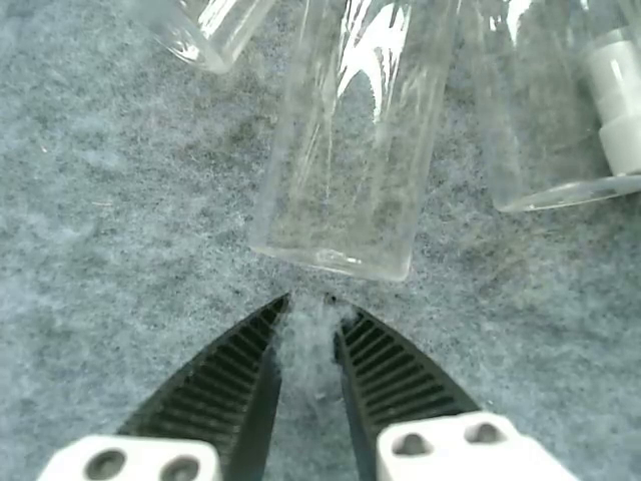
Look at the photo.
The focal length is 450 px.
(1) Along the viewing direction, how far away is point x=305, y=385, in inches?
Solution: 5.1 in
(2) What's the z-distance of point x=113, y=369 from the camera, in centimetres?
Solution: 13.9 cm
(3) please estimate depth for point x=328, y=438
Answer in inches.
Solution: 5.3 in
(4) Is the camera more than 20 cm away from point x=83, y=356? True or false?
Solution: false
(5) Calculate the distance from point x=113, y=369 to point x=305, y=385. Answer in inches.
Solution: 2.3 in
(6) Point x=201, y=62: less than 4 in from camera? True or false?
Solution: false
